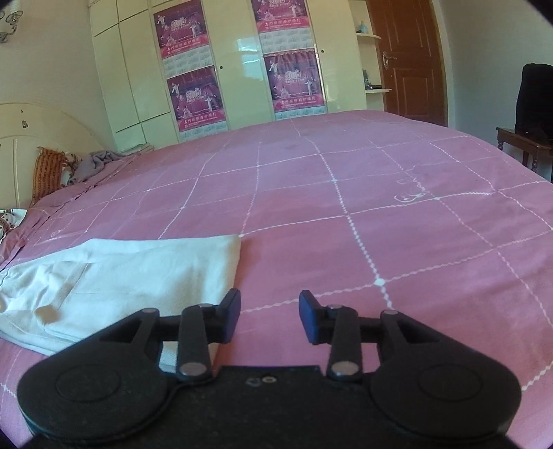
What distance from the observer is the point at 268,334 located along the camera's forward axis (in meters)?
0.21

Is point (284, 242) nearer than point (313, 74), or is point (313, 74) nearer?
point (284, 242)

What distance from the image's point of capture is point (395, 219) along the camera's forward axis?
12.90 inches

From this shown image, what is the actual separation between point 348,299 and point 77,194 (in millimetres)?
1196

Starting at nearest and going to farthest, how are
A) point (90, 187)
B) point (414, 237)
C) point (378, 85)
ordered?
point (414, 237) → point (90, 187) → point (378, 85)

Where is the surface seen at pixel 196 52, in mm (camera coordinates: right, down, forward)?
(-580, -1429, 1553)

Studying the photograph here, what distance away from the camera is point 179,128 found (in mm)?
1883

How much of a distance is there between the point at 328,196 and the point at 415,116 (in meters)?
2.67

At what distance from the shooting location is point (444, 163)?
464mm

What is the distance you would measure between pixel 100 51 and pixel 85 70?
0.810ft

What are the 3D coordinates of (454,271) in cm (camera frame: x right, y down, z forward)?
(19.2, 3.7, 21.5)

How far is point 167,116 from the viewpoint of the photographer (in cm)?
181.6

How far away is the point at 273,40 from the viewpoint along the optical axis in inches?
60.78

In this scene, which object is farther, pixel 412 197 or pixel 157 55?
pixel 157 55

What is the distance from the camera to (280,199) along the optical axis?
458 mm

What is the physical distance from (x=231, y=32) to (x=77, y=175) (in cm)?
150.1

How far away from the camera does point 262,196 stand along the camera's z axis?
1.576ft
